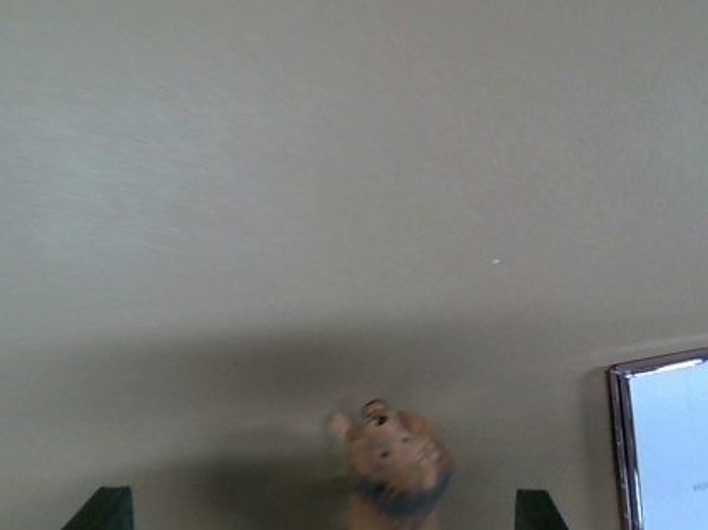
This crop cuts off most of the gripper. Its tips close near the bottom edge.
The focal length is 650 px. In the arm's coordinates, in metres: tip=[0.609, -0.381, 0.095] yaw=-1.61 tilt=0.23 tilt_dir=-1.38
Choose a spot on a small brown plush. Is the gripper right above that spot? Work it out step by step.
Small brown plush: pixel (400, 465)
Going straight down, the gripper lands at: (285, 406)
Offset right in the picture ≈ 0.030 m
Offset up in the picture ≈ -0.007 m
Picture right, in the arm's axes = (cos(yaw), sin(yaw)) = (cos(-1.61), sin(-1.61)) = (-0.039, -0.999)
Picture up, in the arm's axes = (-sin(yaw), cos(yaw)) = (0.999, -0.039)
Move = offset right · picture right + offset up · picture up = 0.030 · (-0.039, -0.999) + (-0.007) · (0.999, -0.039) = (-0.008, -0.030) m
Target = tip + move = (0.609, -0.381) + (-0.008, -0.030) = (0.601, -0.411) m
Distance to move = √((-0.008)² + (-0.030)²) = 0.031 m
Lined up (within 0.02 m)? 0.031 ≥ 0.02, so no
